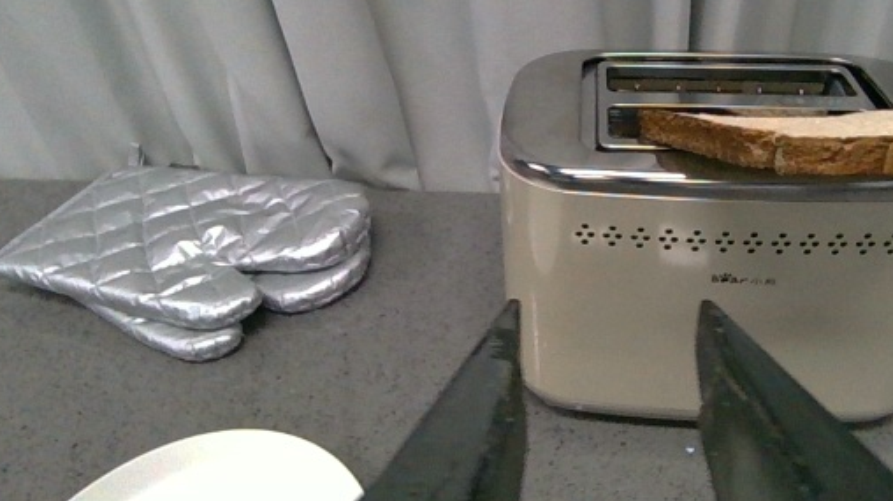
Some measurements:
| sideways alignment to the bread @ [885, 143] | 12.0 cm to the right |
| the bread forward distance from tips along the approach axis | 15.1 cm |
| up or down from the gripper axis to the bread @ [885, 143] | down |
